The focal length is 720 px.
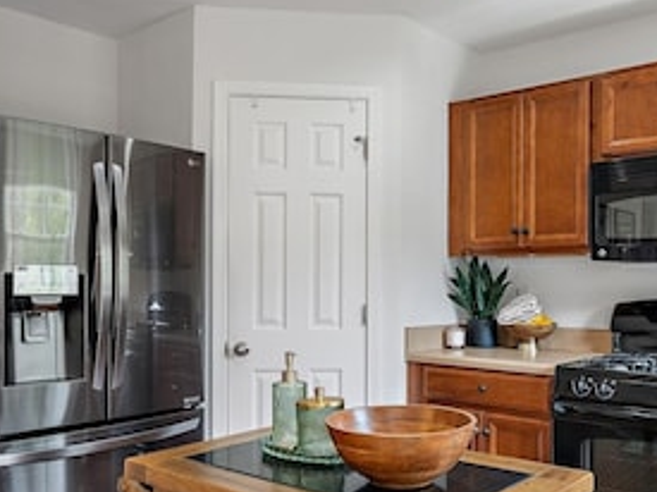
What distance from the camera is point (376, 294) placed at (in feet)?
10.5

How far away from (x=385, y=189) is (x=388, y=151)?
174mm

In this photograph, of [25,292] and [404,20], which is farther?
[404,20]

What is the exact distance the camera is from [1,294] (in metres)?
2.50

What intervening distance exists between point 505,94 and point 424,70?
0.41 metres

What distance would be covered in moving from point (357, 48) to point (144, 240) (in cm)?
128

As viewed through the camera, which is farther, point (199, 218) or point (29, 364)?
point (199, 218)

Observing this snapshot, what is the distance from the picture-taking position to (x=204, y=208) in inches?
123

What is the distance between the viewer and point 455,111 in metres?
3.52

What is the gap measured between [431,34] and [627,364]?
1.79 meters

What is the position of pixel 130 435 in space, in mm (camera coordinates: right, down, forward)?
(-736, 721, 2784)

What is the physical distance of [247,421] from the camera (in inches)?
125

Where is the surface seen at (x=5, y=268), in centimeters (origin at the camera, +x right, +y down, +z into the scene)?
(-105, 8, 251)

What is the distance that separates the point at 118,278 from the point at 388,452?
5.81 feet

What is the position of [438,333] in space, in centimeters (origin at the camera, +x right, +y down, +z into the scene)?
(54, 43, 348)

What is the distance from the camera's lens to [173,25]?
3407 mm

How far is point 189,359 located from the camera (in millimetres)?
2987

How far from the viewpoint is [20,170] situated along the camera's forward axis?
100 inches

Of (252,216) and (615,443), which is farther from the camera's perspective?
(252,216)

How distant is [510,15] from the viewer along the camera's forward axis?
324cm

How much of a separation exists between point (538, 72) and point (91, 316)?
233 centimetres
